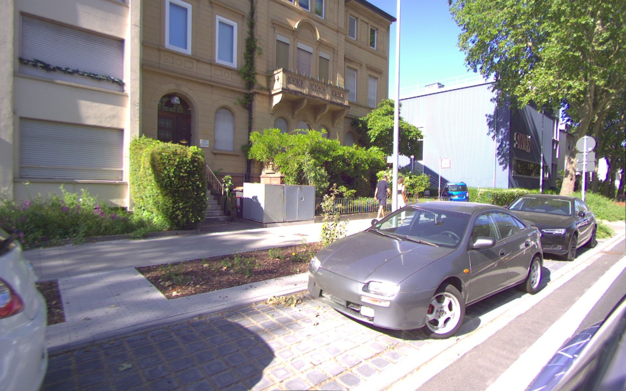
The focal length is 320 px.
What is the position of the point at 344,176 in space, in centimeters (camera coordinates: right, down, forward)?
(170, -72, 1563)

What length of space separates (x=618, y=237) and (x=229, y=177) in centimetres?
1430

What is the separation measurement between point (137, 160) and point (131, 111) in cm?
251

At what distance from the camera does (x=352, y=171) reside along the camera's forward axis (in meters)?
15.0

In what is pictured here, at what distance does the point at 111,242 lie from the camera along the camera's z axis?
277 inches

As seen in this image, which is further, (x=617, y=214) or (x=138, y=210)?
(x=617, y=214)

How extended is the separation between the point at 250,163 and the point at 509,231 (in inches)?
445

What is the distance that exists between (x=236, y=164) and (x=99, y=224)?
7307mm

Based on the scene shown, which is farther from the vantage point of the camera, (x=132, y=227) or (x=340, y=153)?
(x=340, y=153)

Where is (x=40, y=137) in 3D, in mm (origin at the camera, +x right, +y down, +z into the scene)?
(-7755, -1508, 9346)

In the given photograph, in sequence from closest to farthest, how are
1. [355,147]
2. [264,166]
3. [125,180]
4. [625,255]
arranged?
1. [625,255]
2. [125,180]
3. [264,166]
4. [355,147]

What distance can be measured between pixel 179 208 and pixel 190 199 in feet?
1.11

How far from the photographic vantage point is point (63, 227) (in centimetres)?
701

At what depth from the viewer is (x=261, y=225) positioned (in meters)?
10.0

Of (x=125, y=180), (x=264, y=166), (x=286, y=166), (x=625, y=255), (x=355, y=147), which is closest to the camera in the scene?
(x=625, y=255)

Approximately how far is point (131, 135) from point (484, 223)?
34.4 feet

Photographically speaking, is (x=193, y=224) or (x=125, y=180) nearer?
(x=193, y=224)

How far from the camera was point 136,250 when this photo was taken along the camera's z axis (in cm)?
642

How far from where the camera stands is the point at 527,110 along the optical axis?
115 ft

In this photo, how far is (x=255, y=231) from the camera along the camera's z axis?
892cm

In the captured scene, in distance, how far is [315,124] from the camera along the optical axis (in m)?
16.6

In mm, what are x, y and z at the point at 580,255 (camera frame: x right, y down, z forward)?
(6466, 1472, 7699)

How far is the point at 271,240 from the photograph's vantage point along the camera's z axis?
761 cm
